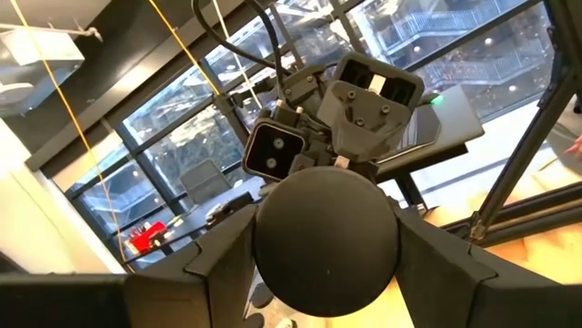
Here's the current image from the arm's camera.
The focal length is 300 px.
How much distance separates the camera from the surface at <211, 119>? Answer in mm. 3552 mm, roughly.
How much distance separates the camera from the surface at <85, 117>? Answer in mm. 3620 mm, roughly.
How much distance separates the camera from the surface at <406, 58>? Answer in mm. 3042 mm, roughly.
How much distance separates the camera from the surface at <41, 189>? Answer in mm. 3893 mm, roughly.
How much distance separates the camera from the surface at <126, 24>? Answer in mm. 3240 mm, roughly.
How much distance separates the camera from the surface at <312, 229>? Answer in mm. 90 mm, roughly.
